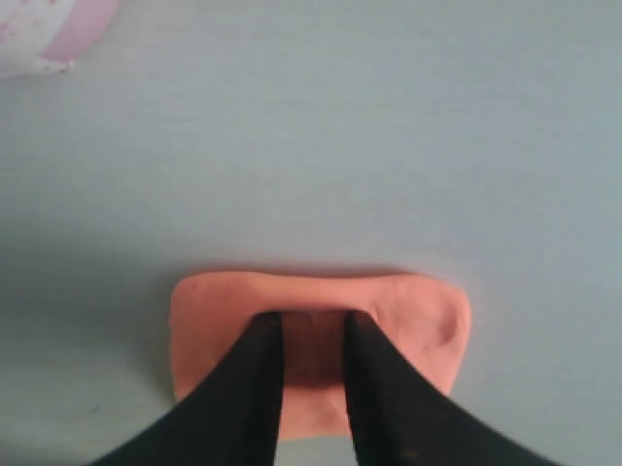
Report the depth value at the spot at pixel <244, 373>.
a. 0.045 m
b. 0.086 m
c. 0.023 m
b. 0.086 m
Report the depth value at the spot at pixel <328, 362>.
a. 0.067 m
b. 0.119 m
b. 0.119 m
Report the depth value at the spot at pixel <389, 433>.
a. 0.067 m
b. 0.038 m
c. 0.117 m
a. 0.067 m
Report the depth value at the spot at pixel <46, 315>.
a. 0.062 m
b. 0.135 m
b. 0.135 m
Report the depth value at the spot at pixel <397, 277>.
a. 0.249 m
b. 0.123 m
b. 0.123 m
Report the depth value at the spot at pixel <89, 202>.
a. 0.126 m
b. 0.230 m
a. 0.126 m
